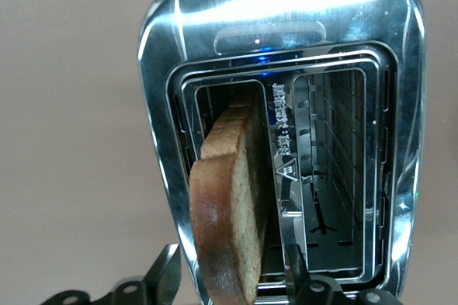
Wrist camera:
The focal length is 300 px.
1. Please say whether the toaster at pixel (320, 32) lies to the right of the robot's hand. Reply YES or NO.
YES
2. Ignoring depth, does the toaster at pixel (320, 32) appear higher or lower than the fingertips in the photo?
higher
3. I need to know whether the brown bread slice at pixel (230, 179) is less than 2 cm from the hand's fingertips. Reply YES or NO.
NO
